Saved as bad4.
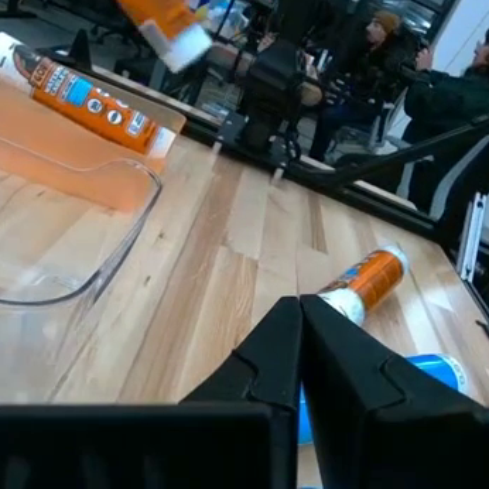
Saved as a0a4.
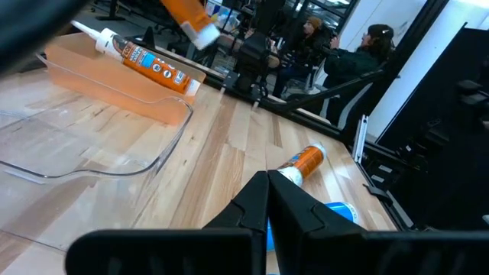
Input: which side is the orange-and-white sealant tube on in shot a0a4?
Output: left
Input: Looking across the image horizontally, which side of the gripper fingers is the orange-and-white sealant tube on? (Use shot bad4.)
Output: left
